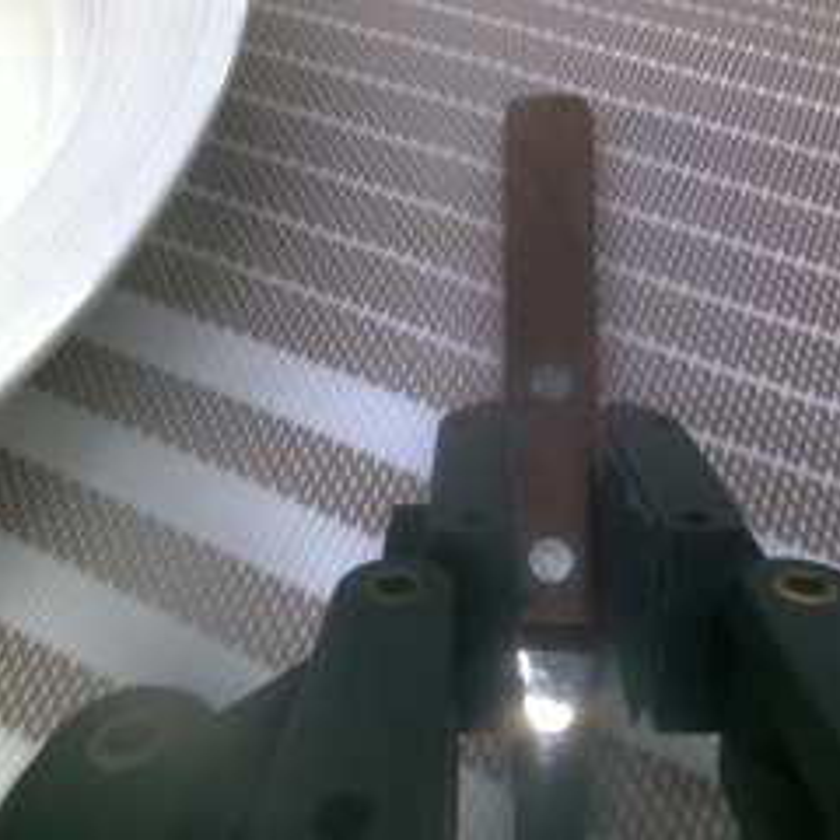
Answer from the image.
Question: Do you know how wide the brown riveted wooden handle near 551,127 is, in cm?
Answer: 1.1 centimetres wide.

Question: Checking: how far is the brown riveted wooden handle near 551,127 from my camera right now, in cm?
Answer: Estimated at 10.0 centimetres.

